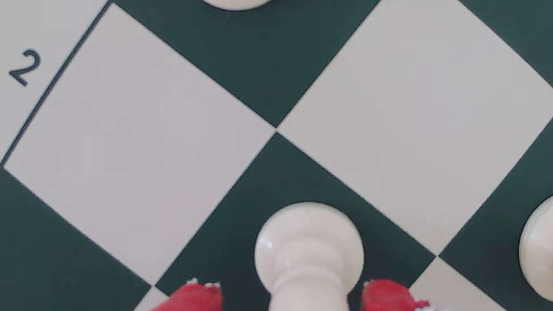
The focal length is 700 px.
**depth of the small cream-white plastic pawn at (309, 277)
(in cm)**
The camera is 10.1 centimeters from the small cream-white plastic pawn at (309, 277).

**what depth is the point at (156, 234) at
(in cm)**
I'd estimate 12.2 centimeters.

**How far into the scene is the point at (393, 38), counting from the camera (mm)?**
115 millimeters, roughly.

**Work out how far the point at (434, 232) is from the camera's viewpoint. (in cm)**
12.2 centimeters or so.

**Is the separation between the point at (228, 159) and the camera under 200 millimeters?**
Yes.

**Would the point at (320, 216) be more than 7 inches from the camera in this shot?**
No.

